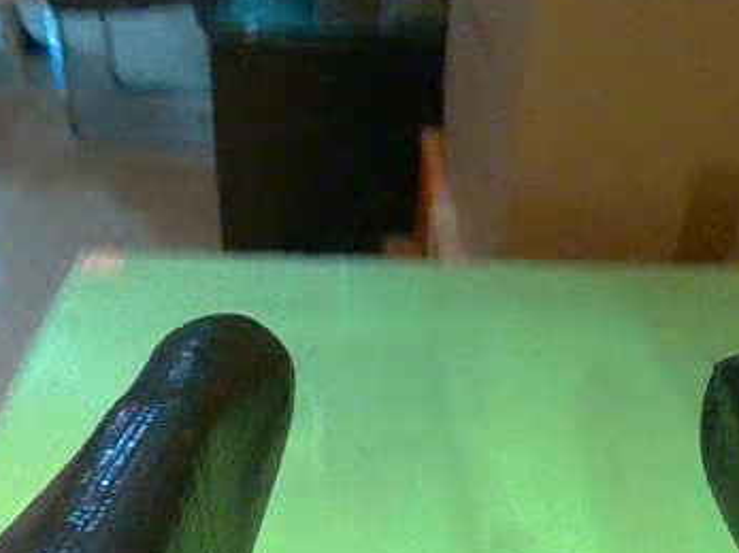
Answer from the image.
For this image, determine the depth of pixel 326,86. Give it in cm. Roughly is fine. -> 93 cm.
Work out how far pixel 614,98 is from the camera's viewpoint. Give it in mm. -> 570 mm.
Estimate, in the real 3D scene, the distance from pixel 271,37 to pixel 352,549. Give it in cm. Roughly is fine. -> 66 cm.
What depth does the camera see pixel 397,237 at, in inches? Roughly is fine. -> 41 in.
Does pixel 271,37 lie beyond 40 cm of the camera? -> Yes.
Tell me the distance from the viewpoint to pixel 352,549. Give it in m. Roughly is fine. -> 0.37 m.
